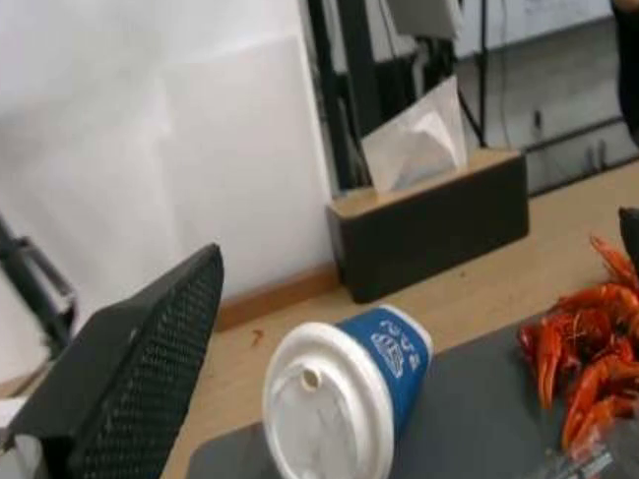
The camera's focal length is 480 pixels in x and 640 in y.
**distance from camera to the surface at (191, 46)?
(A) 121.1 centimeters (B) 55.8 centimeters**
B

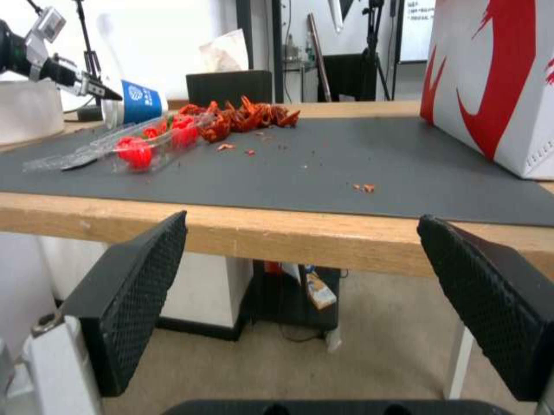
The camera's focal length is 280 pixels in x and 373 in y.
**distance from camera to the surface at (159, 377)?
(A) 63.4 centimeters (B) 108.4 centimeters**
B

